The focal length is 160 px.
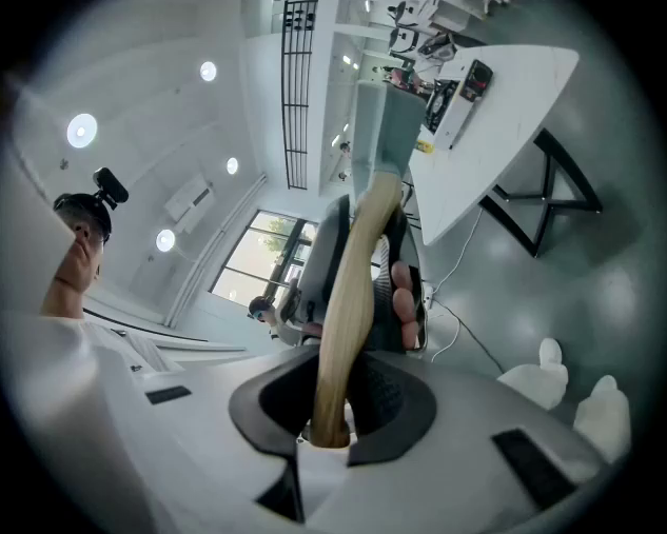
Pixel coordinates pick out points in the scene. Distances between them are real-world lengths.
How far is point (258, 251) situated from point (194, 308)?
258.3 centimetres

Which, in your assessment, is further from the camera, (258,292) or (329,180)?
(329,180)

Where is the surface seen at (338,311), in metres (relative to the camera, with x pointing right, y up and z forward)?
(0.003, -0.025, 0.086)

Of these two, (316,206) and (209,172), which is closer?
(209,172)

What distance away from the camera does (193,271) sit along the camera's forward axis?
11.625 ft

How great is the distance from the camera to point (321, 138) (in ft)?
13.68

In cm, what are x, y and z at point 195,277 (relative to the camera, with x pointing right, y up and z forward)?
(-382.5, -31.2, 359.3)

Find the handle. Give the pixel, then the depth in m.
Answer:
[350,303], 0.087 m

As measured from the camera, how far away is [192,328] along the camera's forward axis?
3234 millimetres

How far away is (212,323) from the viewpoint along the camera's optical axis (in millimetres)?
3432

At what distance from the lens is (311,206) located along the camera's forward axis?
19.146 feet

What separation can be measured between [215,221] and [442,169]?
19.479 ft

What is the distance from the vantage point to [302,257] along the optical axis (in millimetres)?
5170

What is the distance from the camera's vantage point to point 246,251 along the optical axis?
15.904ft

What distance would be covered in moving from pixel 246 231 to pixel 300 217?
2.05 metres

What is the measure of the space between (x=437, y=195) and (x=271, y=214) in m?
6.08

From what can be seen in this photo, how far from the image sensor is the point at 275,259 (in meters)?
4.91

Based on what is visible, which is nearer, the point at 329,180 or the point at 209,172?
the point at 209,172
